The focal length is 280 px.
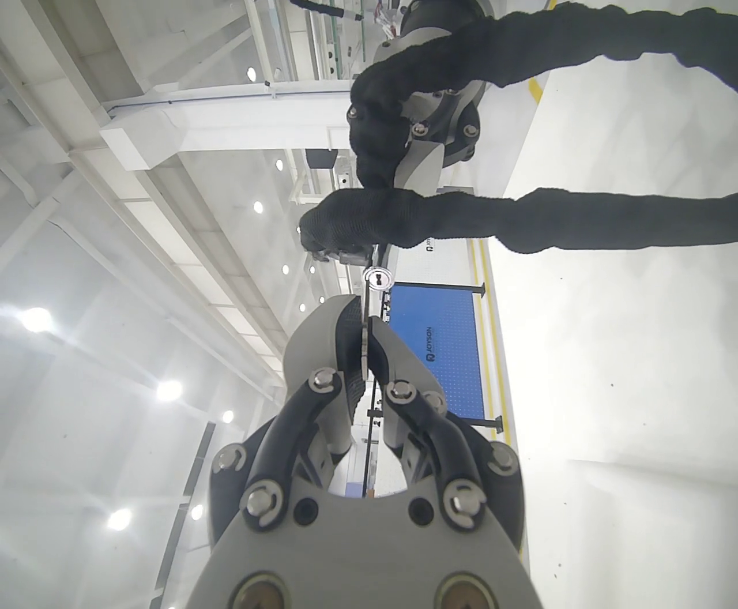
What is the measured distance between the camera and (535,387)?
444 millimetres

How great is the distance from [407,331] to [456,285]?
0.852m

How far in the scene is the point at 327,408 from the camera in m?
0.086

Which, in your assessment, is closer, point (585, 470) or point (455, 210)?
point (455, 210)

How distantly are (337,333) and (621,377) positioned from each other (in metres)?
0.325

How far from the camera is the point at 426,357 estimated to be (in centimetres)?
275.5

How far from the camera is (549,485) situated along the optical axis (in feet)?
1.224

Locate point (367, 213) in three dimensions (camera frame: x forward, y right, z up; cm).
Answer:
(10.9, 0.1, 4.2)

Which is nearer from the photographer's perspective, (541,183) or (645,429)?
(645,429)

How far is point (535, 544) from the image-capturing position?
1.248 feet

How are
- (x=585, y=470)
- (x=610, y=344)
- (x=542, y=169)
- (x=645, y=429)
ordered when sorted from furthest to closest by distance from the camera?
1. (x=542, y=169)
2. (x=610, y=344)
3. (x=585, y=470)
4. (x=645, y=429)

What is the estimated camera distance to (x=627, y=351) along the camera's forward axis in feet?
0.873

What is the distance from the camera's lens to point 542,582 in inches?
13.52

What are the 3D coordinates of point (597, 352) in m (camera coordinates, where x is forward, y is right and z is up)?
(0.311, 0.271, -0.040)

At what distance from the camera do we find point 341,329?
113 millimetres

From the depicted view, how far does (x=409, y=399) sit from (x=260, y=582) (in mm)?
55

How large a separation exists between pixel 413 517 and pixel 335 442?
0.133 feet

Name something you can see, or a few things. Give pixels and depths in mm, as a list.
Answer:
- keyhole [379,278]: 151 mm
